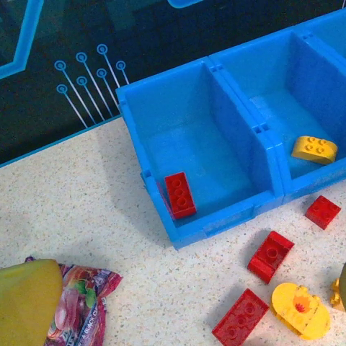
[request] How far is the pink-purple packet at pixel column 76, row 303 from where the fingertips are? (in meters) No need to be exact. Just the number.
[reply] 0.30
